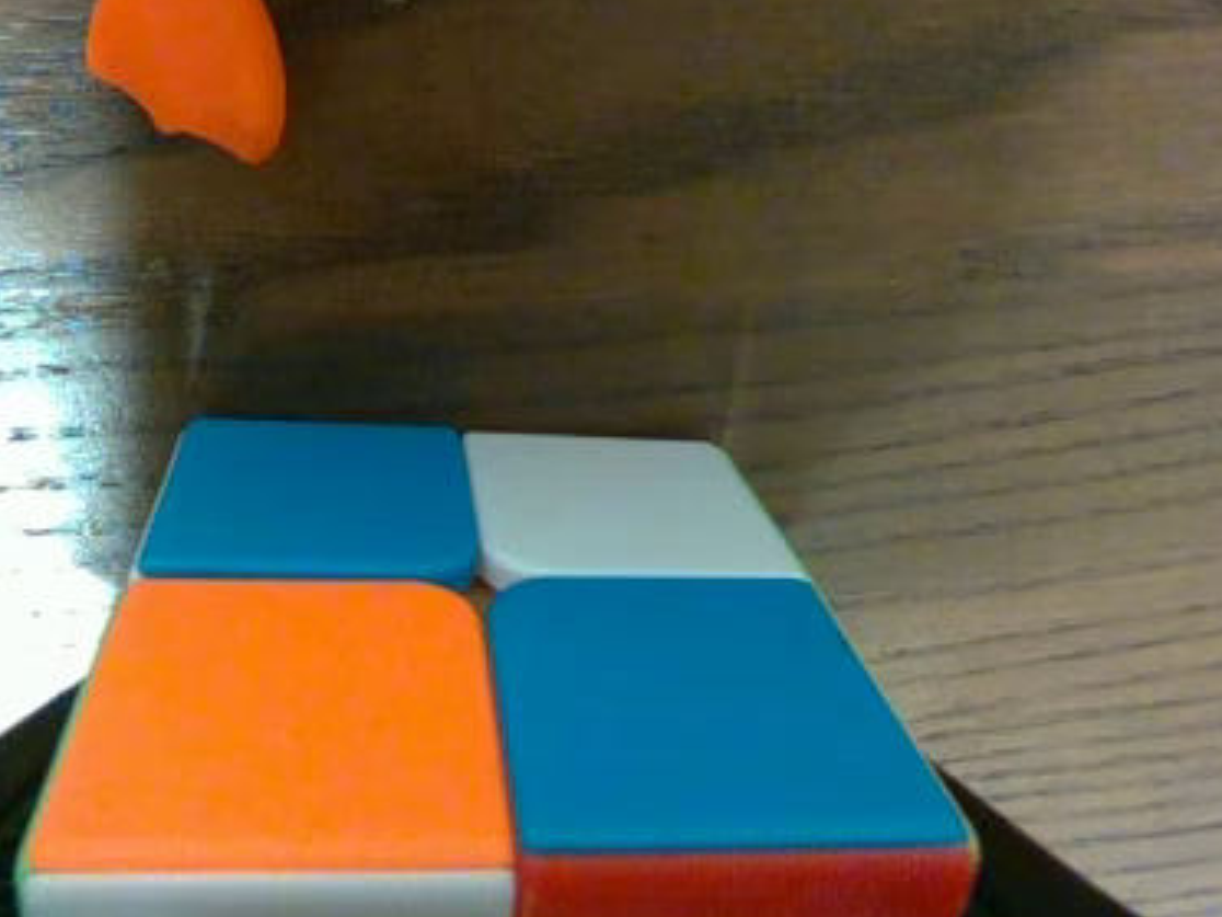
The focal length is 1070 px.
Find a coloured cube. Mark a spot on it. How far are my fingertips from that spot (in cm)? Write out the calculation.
Where the fingertips would meet: pixel (457, 755), depth ≈ 9.5 cm
Coloured cube: pixel (596, 504), depth ≈ 8.8 cm
Forward = object depth - fingertip depth = 8.8 - 9.5 = -0.7 cm
Right of the fingertips ≈ 1.1 cm
Down from the fingertips ≈ -2.3 cm
Straight-line distance = √(forward² + right² + down²) = √((-0.7)² + 1.1² + (-2.3)²) = 2.6 cm
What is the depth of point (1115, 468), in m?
0.106
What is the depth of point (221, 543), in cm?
7.8
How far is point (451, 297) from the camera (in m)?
0.094
